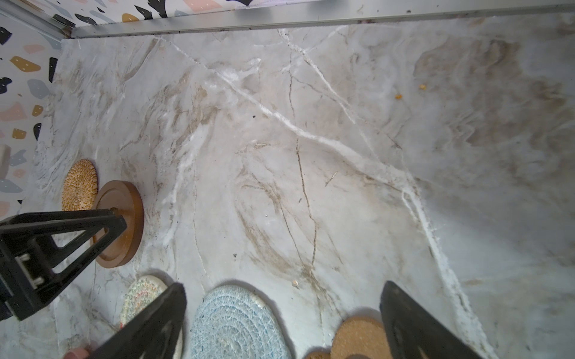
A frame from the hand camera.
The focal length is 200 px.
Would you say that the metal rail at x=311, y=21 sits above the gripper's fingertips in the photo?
yep
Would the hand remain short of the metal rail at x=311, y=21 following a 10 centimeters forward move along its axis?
yep
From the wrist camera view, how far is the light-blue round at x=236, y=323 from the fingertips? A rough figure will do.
12 centimeters
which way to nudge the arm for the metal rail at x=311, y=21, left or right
right
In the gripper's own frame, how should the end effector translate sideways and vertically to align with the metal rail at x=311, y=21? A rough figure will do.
right by 3 centimeters, up by 13 centimeters
